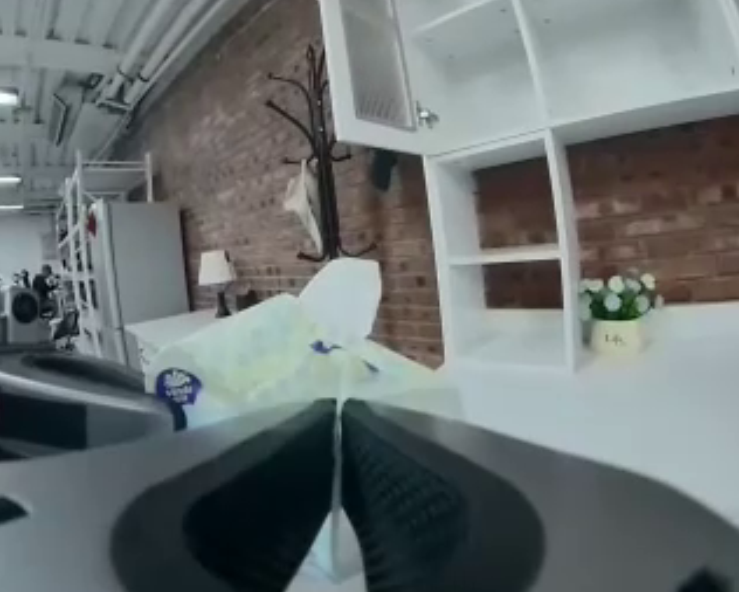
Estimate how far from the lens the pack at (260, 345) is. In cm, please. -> about 13.9 cm
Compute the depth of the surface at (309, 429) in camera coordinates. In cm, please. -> about 10.4 cm
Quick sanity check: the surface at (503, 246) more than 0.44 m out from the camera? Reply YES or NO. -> YES
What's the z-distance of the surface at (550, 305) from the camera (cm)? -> about 96.9 cm
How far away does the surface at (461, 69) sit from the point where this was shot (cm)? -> about 90.0 cm
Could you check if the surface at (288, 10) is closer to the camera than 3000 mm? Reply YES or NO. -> YES
